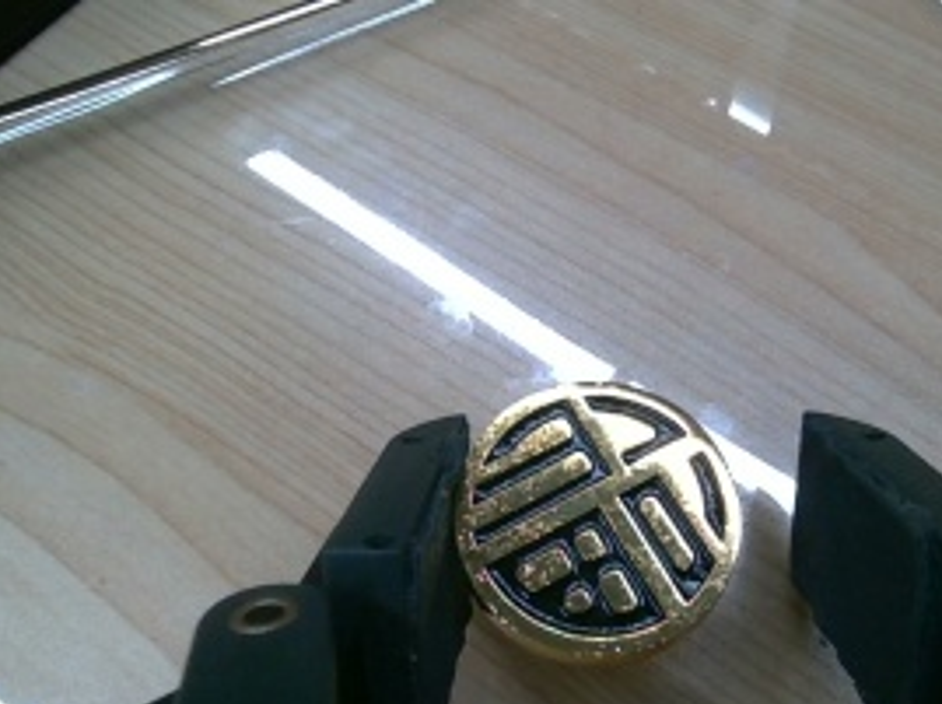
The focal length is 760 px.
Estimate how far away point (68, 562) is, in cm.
11.6
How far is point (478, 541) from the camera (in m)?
0.087
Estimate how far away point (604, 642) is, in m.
0.083
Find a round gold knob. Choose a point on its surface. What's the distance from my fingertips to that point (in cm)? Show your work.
Where the fingertips would meet: at (629, 464), depth ≈ 11.2 cm
Round gold knob: at (600, 509), depth ≈ 8.8 cm
Ahead = object depth − fingertip depth = 8.8 − 11.2 = -2.4 cm
Right of the fingertips ≈ -0.5 cm
Down from the fingertips ≈ 0.4 cm
Straight-line distance = √(ahead² + right² + down²) = √((-2.4)² + (-0.5)² + 0.4²) = 2.5 cm
